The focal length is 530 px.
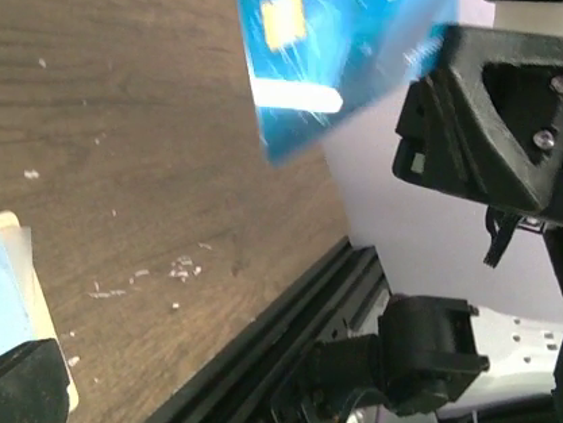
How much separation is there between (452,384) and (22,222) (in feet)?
1.079

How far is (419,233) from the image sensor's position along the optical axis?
75.8cm

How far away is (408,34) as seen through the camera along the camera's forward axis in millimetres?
130

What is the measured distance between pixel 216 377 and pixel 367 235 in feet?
1.443

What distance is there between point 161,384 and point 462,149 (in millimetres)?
251

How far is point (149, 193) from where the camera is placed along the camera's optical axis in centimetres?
38.5

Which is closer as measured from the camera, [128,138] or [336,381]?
[128,138]

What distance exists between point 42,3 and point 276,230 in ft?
0.952

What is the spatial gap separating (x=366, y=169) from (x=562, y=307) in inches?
12.72

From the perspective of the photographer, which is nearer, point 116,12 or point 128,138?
point 128,138

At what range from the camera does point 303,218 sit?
0.604 m

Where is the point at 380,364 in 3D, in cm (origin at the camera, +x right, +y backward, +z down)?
(8.3, -45.0, 12.8)

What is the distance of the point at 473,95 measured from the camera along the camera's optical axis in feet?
0.498

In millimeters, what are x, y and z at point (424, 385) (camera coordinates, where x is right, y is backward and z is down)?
(112, -416, 136)

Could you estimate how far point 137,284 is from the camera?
1.145 feet

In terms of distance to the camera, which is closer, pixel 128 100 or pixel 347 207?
pixel 128 100

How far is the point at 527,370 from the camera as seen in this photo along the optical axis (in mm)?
426

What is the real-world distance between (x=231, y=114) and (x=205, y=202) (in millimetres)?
123

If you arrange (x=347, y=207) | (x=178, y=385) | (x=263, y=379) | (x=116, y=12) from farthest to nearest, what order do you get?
(x=347, y=207)
(x=263, y=379)
(x=116, y=12)
(x=178, y=385)

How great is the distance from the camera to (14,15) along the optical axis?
322mm

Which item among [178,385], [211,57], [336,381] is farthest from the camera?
[211,57]

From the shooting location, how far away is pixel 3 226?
0.902 ft

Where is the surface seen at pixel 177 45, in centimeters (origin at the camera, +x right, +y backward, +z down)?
(-9.5, -47.7, -15.1)
